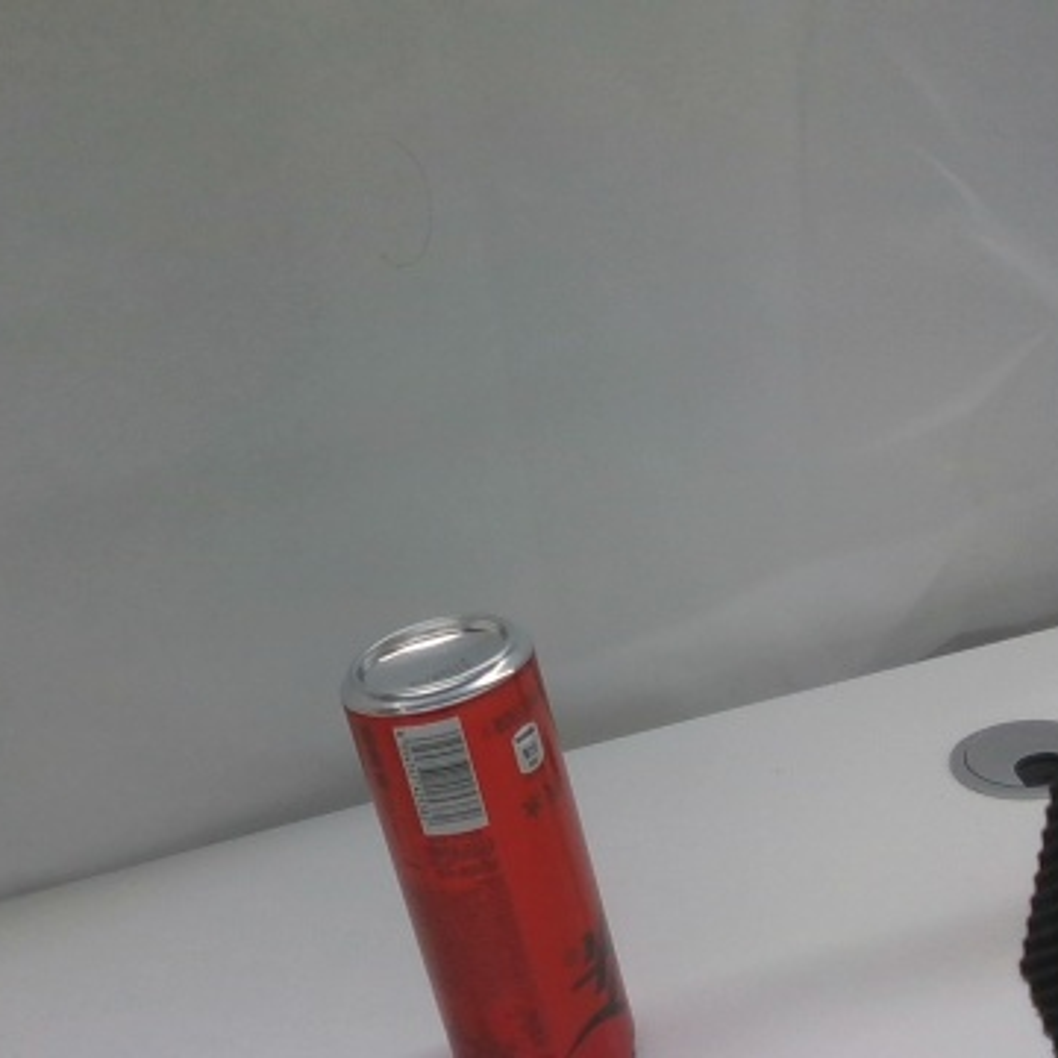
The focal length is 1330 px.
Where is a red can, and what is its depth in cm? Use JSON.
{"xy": [489, 839], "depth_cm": 34.5}
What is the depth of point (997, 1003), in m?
0.383
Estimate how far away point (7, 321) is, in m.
0.546
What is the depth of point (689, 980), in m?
0.427
